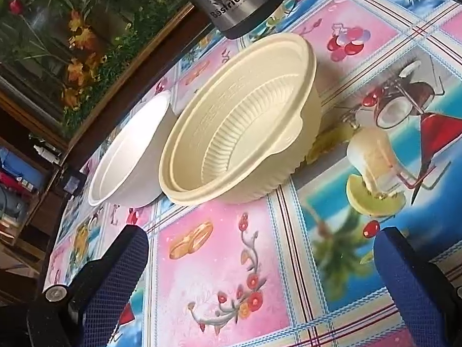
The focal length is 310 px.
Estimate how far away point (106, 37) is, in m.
1.21
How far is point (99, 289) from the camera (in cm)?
7.3
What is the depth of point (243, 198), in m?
0.19
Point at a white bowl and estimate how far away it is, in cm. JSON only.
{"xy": [248, 128], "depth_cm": 27.2}
